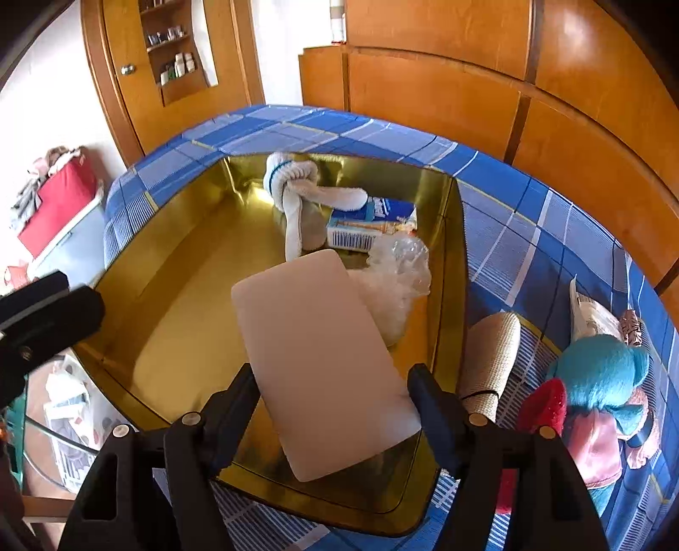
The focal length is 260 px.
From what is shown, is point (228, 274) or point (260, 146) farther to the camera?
point (260, 146)

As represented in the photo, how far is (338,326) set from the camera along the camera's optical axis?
0.107 metres

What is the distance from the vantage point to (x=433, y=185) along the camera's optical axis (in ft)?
0.724

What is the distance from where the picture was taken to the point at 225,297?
0.202m

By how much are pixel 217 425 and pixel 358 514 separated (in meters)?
0.097

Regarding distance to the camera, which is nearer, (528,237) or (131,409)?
(131,409)

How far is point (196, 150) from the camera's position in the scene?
0.416 meters

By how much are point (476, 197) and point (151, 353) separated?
0.372 meters

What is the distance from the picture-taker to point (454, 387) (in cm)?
10.3

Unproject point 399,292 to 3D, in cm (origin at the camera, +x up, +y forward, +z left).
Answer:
(0.2, 15.0, -3.9)

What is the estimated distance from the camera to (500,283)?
0.630 ft

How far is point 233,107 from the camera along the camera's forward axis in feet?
4.157

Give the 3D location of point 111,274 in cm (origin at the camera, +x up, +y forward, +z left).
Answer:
(2.0, 16.8, 19.7)

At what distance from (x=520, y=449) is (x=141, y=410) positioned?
0.201 m

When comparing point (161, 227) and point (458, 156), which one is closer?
point (161, 227)

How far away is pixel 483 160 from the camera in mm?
310

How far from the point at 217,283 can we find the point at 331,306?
0.465 ft
